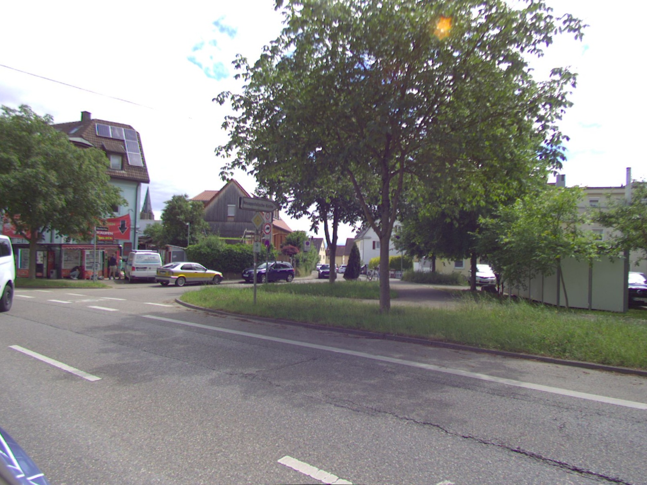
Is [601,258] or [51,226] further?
[51,226]

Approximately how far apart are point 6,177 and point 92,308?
14.1 m

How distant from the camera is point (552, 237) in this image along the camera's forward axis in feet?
45.3

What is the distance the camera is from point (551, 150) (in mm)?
8427

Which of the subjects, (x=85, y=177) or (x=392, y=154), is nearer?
(x=392, y=154)

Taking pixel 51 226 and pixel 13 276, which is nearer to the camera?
pixel 13 276

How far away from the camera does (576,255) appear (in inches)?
487

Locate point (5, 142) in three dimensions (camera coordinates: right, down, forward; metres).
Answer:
(-16.68, -5.12, 21.10)

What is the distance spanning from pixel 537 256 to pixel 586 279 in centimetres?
258

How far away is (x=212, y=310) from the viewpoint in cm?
1168

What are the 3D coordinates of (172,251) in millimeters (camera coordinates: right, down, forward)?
(-10495, 634, 27953)

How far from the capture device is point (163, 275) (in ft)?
75.4

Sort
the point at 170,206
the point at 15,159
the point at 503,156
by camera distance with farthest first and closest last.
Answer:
the point at 170,206 > the point at 15,159 > the point at 503,156

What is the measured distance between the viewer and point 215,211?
38.6 meters

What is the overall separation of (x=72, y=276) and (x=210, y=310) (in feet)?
67.7

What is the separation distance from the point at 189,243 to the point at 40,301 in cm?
1476

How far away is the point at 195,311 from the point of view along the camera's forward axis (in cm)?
1204

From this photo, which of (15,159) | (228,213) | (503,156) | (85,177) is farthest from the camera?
(228,213)

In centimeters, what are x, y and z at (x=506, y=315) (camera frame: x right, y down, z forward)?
(452, 174, 1000)

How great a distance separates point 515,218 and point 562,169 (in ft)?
22.7

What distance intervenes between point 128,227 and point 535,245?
28.2 meters

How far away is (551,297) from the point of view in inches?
607

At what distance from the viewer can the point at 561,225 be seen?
1419cm
